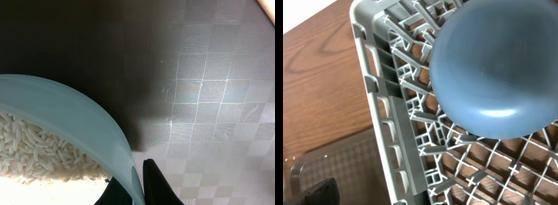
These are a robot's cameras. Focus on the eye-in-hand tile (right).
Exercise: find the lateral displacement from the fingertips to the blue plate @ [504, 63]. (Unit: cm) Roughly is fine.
right by 6
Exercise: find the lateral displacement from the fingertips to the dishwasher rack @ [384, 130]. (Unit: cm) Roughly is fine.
left by 10
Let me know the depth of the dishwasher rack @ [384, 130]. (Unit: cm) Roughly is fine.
33
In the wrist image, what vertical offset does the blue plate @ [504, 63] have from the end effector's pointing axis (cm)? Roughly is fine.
up by 2
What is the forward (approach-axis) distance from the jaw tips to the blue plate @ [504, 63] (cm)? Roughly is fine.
18
